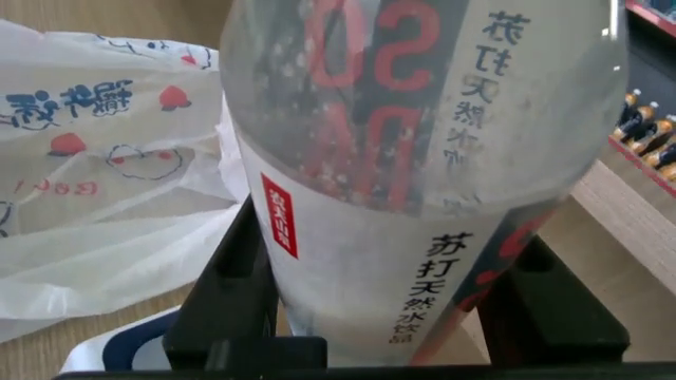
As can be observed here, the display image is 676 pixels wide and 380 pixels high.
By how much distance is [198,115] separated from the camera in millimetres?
380

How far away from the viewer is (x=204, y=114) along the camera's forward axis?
382 mm

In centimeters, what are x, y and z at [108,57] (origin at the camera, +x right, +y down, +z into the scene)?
(-20.0, -11.4, 30.0)

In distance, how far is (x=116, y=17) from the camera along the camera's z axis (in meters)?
0.521

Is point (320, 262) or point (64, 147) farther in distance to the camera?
point (64, 147)

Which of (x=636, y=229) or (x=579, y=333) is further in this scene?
(x=636, y=229)

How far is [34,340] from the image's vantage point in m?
0.222

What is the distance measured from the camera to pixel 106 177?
12.86 inches

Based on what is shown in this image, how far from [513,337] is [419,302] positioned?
0.091 ft

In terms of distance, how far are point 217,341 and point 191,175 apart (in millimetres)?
348

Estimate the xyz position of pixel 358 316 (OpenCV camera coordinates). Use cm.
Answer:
(0.5, 2.8, 7.5)

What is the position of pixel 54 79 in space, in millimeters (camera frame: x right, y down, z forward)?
(-236, -90, 285)

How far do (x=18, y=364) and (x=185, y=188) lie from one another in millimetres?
192

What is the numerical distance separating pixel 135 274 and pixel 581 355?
0.284 meters

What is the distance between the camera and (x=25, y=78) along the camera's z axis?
27.2 cm

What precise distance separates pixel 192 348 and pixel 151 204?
31.1 cm

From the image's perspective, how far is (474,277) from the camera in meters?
0.065

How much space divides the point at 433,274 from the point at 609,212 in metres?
0.220

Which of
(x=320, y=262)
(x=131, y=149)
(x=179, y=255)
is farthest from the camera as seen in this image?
(x=131, y=149)

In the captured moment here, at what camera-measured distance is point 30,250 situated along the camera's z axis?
0.825 feet

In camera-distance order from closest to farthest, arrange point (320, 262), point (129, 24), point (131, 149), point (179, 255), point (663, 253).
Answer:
point (320, 262)
point (663, 253)
point (179, 255)
point (131, 149)
point (129, 24)

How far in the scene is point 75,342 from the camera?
23.2 cm

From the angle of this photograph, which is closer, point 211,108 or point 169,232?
point 169,232
